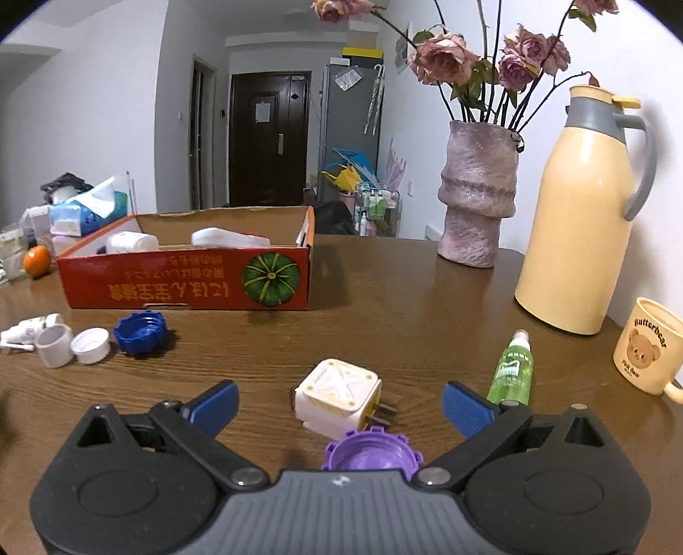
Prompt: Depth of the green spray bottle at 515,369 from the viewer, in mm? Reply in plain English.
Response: Relative to the camera, the green spray bottle at 515,369 sits at a depth of 209 mm.

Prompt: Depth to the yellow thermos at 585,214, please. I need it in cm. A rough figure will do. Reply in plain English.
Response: Relative to the camera, the yellow thermos at 585,214 sits at a depth of 27 cm.

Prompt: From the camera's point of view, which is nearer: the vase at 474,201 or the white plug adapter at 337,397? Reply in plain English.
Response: For the vase at 474,201 versus the white plug adapter at 337,397, closer to the camera is the white plug adapter.

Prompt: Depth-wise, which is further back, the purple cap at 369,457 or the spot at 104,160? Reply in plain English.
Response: Looking at the purple cap at 369,457 and the spot at 104,160, the one further back is the spot at 104,160.

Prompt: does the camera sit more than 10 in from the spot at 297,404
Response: nope

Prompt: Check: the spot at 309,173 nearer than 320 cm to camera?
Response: nope

